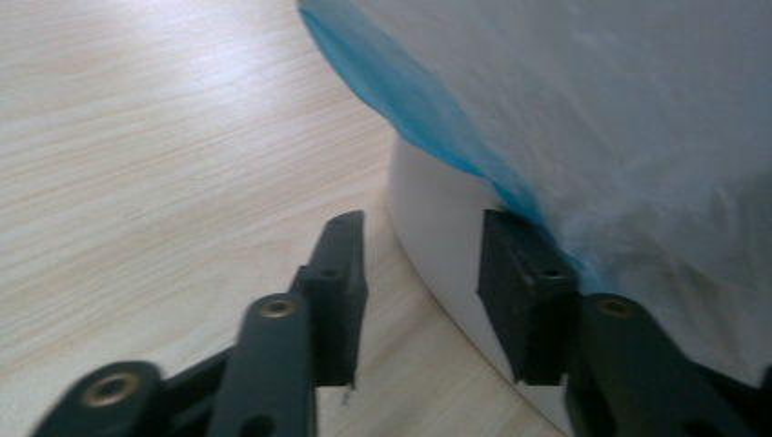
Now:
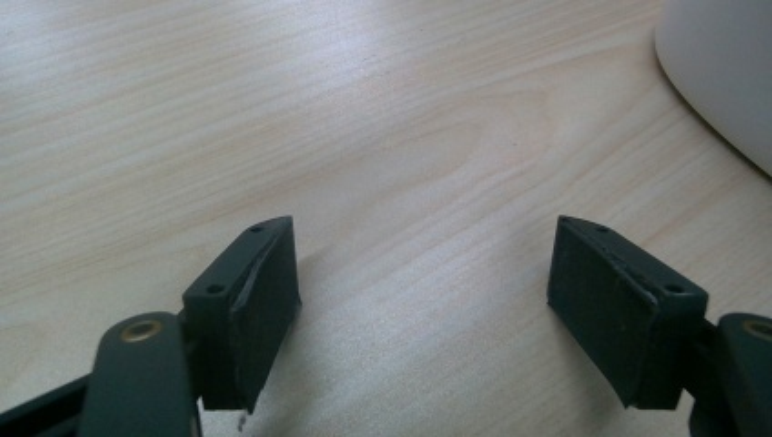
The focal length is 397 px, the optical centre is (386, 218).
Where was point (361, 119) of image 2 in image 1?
[108, 283]
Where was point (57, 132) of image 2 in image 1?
out of view
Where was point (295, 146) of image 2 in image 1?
[30, 319]
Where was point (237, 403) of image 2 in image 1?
on the gripper
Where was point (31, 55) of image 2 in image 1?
out of view
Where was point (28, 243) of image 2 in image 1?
out of view
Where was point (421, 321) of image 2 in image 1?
out of view
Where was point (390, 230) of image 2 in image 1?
hidden
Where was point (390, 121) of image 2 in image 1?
[137, 283]
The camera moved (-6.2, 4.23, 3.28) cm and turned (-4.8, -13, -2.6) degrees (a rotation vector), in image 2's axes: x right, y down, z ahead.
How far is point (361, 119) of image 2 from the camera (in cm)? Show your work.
Same point in image 1: (108, 283)
Lens distortion: small
Without the rotation = (108, 283) rotated by (4.8, 13, 2.6) degrees = (226, 234)
Parallax in x = 226 - 361 = -135 px
Pixels from centre = 226 - 386 = -160 px
Depth = (focal length * move right - pixels from centre * move ahead) / parallax = (397 * (-6.2) - (-160) * 3.28) / (-135) = (-2461.4 - (-524.8)) / (-135) = -1936.6 / (-135) = 14.3 cm
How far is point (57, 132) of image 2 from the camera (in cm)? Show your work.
Same point in image 1: out of view, so can't triangulate
Depth ≈ 13.5 cm
